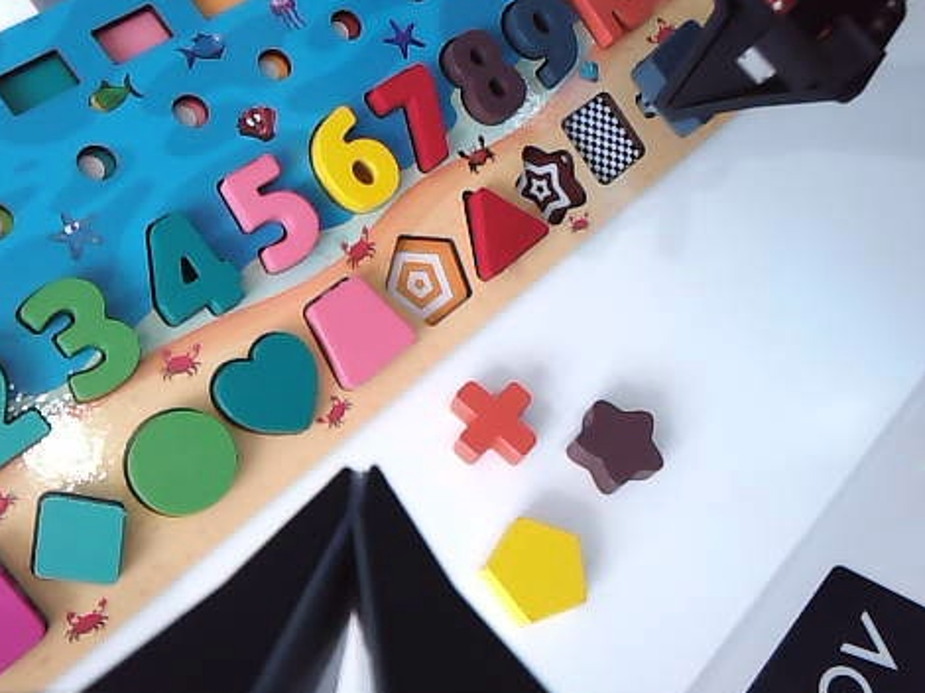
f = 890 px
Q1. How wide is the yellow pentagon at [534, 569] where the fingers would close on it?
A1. Roughly 3.4 centimeters

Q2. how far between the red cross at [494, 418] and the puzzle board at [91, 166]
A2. Roughly 16.4 centimeters

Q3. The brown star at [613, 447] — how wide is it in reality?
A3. Roughly 3.2 centimeters

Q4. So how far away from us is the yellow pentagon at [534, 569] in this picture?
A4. Roughly 30.0 centimeters

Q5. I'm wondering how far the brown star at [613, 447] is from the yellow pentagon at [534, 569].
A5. Roughly 5.6 centimeters

